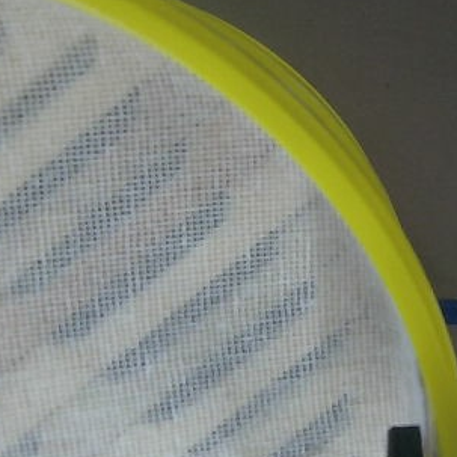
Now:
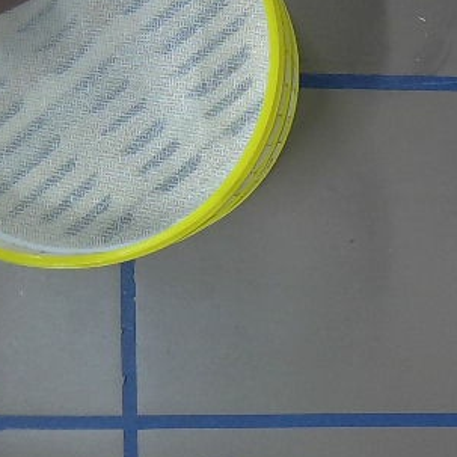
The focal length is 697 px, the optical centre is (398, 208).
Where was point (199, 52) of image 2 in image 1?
[243, 412]
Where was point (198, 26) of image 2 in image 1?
[239, 358]
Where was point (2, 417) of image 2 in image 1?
out of view
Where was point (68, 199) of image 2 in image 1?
out of view
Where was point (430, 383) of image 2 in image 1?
out of view
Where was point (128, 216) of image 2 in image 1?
out of view
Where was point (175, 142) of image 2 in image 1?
out of view
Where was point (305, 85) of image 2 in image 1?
hidden
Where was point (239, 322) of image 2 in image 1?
out of view
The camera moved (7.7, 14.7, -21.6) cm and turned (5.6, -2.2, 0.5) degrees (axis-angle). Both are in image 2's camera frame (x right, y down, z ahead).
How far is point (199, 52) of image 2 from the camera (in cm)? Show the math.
Match in image 1: (243, 412)
Lens distortion: small
Corrected for the turn = (243, 412) rotated by (-5.6, 2.2, -0.5) degrees = (268, 488)
Disparity in y = 488 - 52 = 436 px
Pixels from centre = 488 - 208 = 280 px
Depth = (focal length * move down - pixels from centre * move ahead) / disparity = (697 * 14.7 - 280 * (-21.6)) / 436 = (10245.9 - (-6048)) / 436 = 16293.9 / 436 = 37.4 cm
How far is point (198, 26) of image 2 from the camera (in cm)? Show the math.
Match in image 1: (239, 358)
Lens distortion: small
Corrected for the turn = (239, 358) rotated by (-5.6, 2.2, -0.5) degrees = (265, 431)
Disparity in y = 431 - 26 = 405 px
Pixels from centre = 431 - 208 = 223 px
Depth = (focal length * move down - pixels from centre * move ahead) / disparity = (697 * 14.7 - 223 * (-21.6)) / 405 = (10245.9 - (-4816.8)) / 405 = 15062.7 / 405 = 37.2 cm
